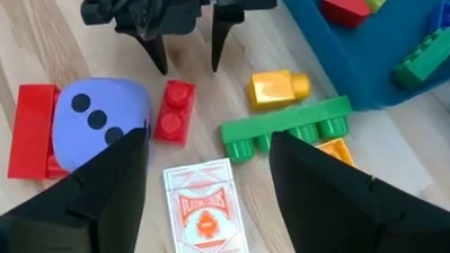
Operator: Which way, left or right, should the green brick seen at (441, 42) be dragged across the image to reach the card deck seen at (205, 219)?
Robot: left
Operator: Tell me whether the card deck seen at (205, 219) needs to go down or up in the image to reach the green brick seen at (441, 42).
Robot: up
